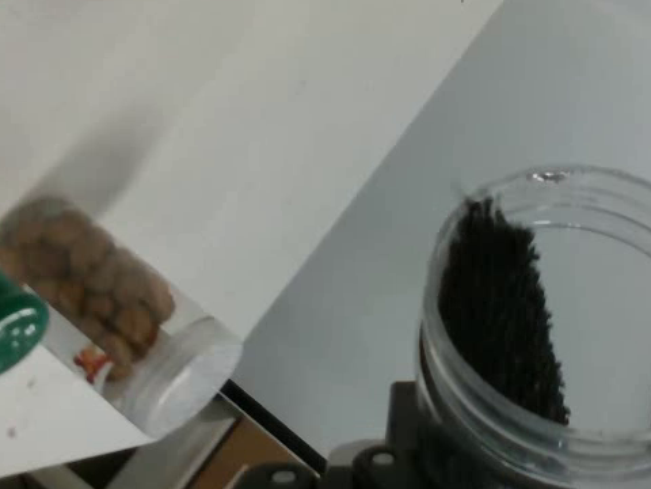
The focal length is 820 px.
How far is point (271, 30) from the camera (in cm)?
48.7
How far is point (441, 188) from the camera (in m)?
1.029
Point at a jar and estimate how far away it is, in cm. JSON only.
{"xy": [151, 352], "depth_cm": 38.6}
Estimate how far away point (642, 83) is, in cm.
91.3
